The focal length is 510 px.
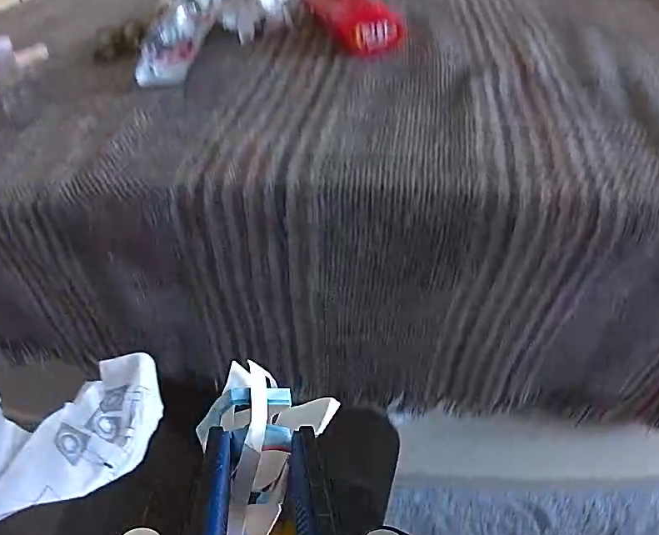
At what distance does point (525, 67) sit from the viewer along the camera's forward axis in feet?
0.805

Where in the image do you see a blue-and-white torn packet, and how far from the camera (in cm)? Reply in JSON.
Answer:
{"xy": [257, 422], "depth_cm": 12.2}

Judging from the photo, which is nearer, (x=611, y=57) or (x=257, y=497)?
(x=257, y=497)

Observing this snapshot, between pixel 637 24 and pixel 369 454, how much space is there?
35.3 cm

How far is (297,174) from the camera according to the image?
0.642 feet

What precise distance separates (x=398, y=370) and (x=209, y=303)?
4.23 inches

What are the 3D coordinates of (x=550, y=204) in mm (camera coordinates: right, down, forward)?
(84, -25, 181)

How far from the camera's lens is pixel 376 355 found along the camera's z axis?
266mm

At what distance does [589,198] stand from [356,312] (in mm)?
116

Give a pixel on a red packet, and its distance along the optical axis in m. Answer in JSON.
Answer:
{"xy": [356, 18], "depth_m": 0.252}

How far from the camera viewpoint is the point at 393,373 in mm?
277

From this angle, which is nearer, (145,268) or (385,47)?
(145,268)

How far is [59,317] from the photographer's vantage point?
0.278 m

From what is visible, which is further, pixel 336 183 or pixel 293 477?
pixel 336 183

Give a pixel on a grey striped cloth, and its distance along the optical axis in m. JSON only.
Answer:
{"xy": [423, 206], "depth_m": 0.190}

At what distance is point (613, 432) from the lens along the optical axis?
0.409m

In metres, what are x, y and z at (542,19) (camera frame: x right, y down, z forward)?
(0.147, -0.167, 0.295)

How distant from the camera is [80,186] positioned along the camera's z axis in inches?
8.36

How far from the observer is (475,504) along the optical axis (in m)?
0.458

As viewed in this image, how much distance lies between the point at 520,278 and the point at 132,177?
170 mm
